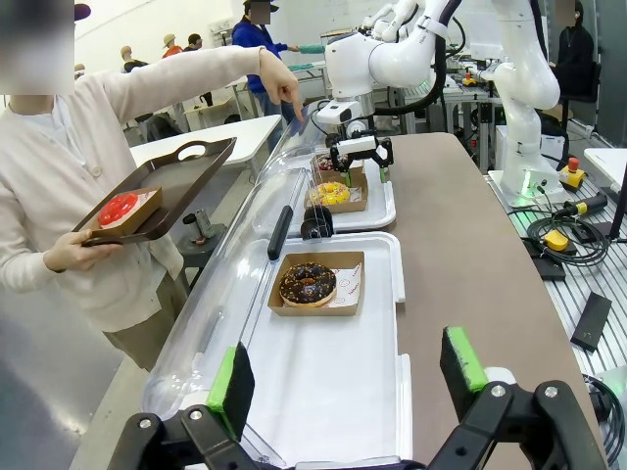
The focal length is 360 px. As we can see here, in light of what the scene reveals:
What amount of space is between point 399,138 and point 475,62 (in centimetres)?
189.0

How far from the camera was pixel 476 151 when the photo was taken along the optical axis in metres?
2.500

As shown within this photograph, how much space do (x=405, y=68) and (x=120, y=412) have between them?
5.818 feet

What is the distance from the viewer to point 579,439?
6.7 cm

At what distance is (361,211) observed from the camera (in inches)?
29.73

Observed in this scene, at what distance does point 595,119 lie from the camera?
280.9 cm

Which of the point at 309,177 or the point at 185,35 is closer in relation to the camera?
the point at 309,177

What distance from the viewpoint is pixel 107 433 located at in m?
1.289

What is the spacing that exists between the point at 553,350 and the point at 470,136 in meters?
2.646

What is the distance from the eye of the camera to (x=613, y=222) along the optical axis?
604 millimetres

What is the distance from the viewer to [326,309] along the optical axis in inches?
20.33

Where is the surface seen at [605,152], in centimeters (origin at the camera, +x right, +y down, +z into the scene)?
(107.6, -32.4, 95.8)

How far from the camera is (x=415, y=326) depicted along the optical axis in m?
0.493

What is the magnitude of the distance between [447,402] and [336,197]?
508mm

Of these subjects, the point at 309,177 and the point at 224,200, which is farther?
the point at 224,200

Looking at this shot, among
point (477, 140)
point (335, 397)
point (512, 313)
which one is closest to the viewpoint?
point (335, 397)

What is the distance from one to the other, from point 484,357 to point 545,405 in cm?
39.0

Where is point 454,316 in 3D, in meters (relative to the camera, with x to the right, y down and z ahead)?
(0.209, 0.114, 0.492)

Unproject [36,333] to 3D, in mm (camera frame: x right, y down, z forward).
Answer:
(-1904, 642, 1862)

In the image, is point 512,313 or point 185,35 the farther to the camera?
point 185,35

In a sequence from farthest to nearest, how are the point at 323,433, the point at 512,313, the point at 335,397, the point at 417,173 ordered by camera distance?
the point at 417,173, the point at 512,313, the point at 335,397, the point at 323,433

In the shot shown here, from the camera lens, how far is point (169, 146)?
159.1cm

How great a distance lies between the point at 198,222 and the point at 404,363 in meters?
1.423
